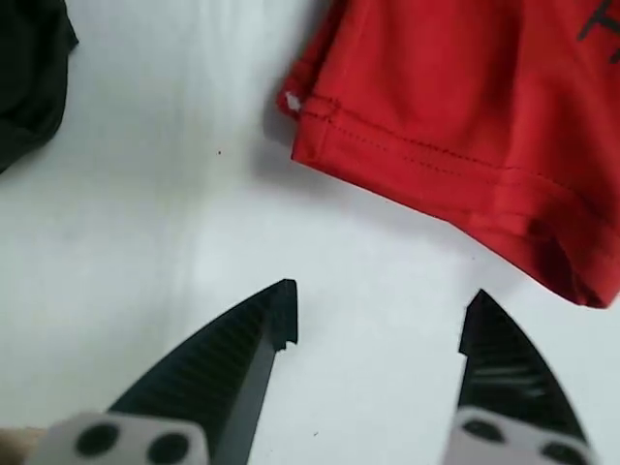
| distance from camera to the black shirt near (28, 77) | 13 cm. |
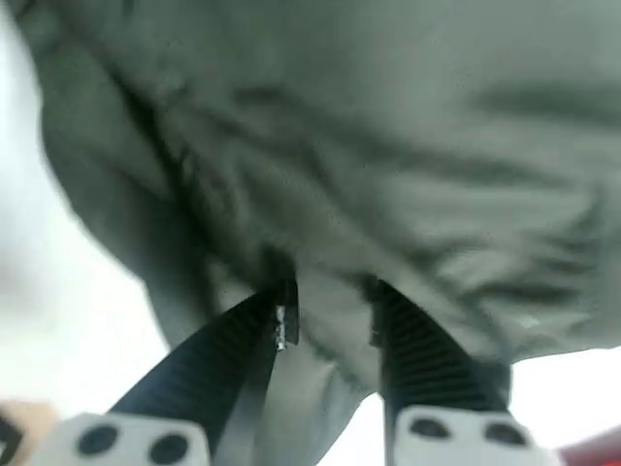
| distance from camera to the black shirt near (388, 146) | 13 cm. |
